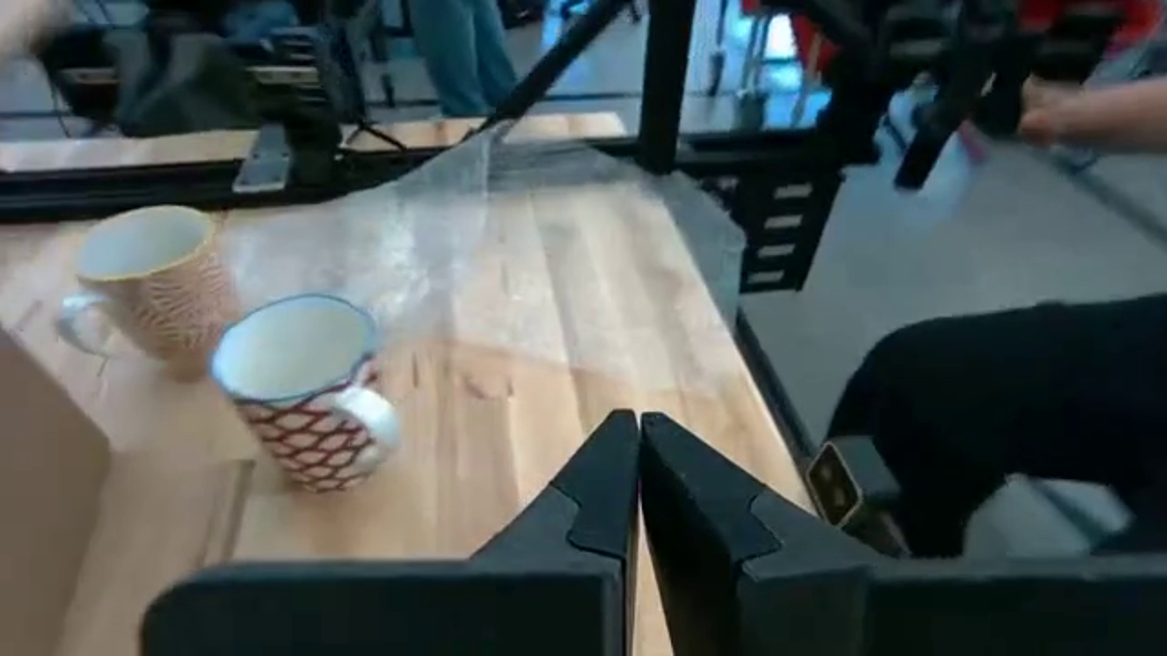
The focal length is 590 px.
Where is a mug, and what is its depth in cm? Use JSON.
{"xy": [294, 361], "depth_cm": 35.5}
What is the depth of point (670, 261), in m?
0.577
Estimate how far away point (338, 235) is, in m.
0.582
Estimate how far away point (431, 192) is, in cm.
64.1
